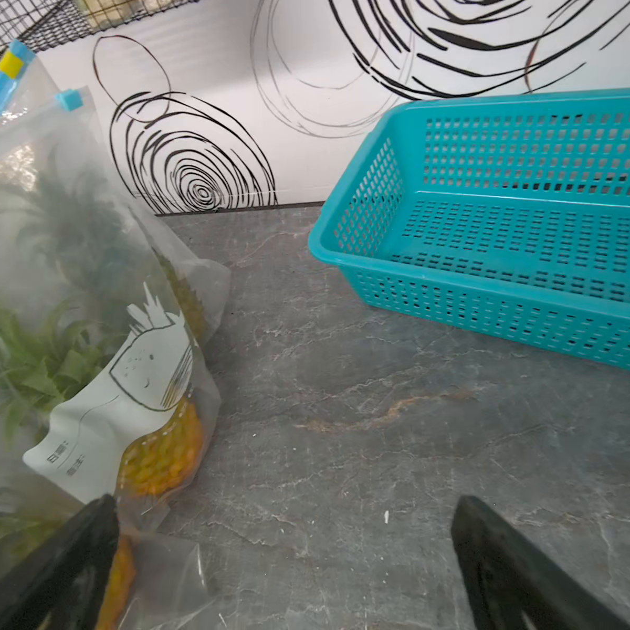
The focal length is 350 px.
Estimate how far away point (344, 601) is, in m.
0.268
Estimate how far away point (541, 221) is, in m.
0.408
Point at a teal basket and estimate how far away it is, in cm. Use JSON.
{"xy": [585, 224], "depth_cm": 38.7}
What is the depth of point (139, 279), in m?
0.277
